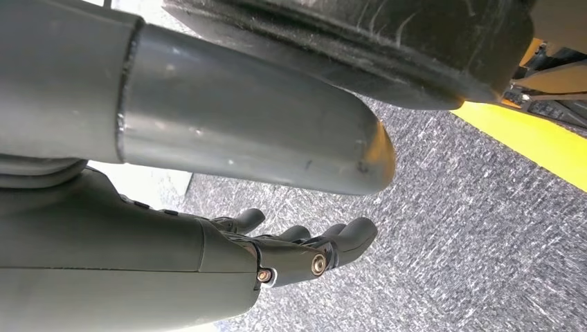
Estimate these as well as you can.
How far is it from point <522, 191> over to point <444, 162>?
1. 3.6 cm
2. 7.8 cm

2

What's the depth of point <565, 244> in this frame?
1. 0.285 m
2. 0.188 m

1

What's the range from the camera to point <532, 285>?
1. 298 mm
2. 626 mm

1

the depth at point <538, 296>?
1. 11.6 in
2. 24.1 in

1

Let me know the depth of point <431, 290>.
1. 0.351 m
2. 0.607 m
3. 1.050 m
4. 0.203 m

1

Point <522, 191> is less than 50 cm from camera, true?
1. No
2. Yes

2

